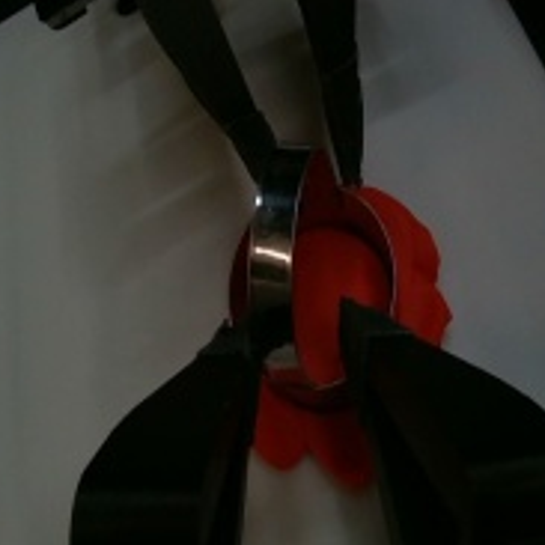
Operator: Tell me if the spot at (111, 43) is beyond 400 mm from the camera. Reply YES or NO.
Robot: NO.
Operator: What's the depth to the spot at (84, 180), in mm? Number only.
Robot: 233
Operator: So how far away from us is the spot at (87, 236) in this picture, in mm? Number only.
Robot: 223
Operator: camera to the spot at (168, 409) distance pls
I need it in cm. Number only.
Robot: 9.2
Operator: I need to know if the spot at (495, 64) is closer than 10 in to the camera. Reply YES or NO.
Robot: YES.
